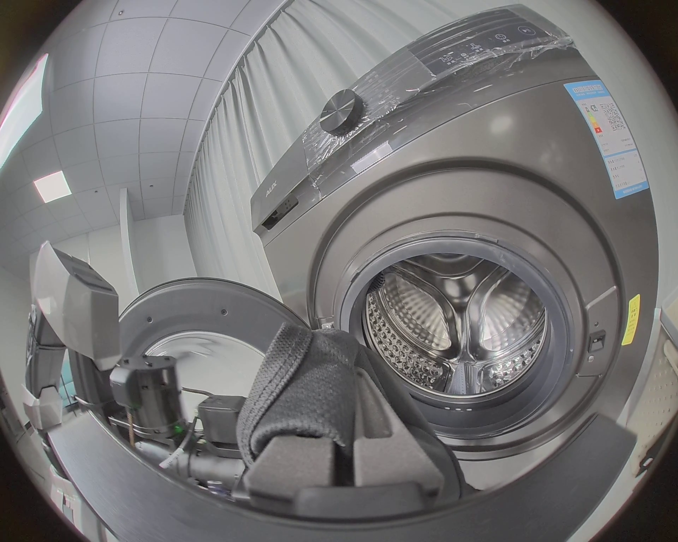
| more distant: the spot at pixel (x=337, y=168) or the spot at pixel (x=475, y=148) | The spot at pixel (x=337, y=168) |
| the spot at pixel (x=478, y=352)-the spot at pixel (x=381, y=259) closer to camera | The spot at pixel (x=381, y=259) |
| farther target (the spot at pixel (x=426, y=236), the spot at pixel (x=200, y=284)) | The spot at pixel (x=200, y=284) |
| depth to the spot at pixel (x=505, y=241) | 5.2 inches |
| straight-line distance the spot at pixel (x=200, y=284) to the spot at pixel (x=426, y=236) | 12.7 inches |
